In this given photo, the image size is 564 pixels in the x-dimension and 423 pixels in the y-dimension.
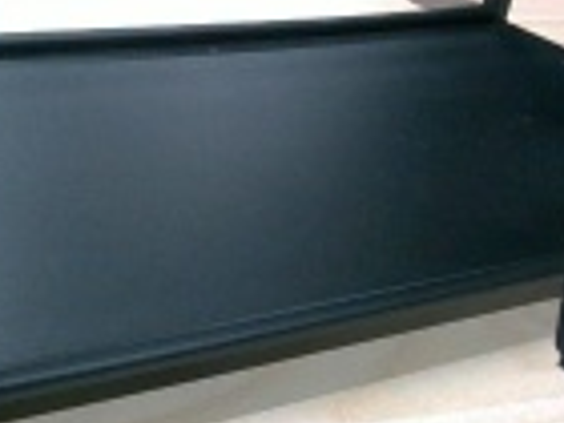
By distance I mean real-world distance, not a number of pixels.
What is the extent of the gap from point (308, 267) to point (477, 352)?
0.167 feet

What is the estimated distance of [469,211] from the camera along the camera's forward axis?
1.008 ft

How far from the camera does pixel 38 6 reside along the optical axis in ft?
1.36

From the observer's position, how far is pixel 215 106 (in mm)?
336

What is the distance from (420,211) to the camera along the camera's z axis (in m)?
0.30

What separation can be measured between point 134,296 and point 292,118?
128mm

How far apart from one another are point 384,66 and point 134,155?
0.481 feet

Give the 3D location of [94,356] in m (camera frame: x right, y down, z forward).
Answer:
(-0.046, 0.035, 0.211)

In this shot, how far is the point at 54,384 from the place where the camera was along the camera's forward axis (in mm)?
200

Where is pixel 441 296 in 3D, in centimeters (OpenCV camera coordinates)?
(4.3, 2.3, 25.5)

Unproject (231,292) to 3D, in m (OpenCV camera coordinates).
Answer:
(-0.015, 0.022, 0.244)

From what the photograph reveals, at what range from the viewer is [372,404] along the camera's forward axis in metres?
0.23

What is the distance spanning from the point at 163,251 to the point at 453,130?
0.15 m

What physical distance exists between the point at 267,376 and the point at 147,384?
32mm

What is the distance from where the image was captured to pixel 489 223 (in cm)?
30.5

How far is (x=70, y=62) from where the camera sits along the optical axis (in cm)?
34.6

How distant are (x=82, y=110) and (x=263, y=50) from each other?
0.376 feet

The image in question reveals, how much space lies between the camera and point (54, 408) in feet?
0.68
